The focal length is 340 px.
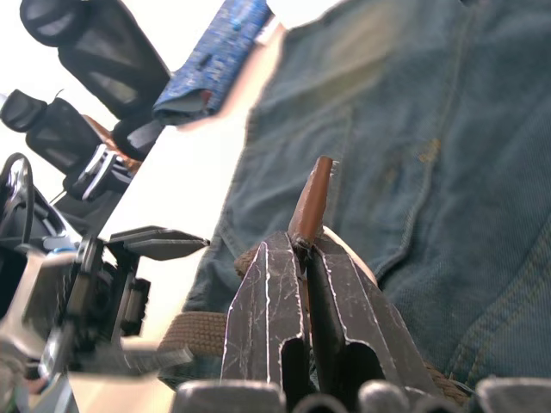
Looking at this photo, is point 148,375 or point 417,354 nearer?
point 417,354

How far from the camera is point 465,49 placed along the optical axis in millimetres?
241

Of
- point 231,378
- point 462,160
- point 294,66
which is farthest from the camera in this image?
point 294,66

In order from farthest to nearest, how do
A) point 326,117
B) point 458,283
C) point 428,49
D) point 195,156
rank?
point 195,156, point 326,117, point 428,49, point 458,283

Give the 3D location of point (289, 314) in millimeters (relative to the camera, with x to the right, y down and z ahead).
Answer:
(2, 20, 61)

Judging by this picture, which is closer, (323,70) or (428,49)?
(428,49)

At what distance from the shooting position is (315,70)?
1.302ft

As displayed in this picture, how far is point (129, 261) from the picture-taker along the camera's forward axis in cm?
24.1

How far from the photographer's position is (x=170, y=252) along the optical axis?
24.2cm

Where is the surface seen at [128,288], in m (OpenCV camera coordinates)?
(-0.102, 0.056, 0.231)

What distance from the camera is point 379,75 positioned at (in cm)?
30.3

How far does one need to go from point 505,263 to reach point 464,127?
0.10 metres

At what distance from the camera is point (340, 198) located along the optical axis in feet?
0.87

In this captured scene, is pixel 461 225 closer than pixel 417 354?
No

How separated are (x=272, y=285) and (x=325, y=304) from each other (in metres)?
0.01

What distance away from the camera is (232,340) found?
61 mm

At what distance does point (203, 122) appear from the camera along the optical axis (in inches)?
22.56

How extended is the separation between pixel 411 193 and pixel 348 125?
10.7 centimetres

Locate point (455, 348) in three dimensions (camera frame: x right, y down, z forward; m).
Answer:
(0.086, 0.068, 0.162)

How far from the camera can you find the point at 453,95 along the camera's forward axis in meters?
0.23

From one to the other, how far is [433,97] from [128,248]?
0.24 metres

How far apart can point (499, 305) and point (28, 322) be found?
0.24 meters

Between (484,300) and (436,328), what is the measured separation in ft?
0.09
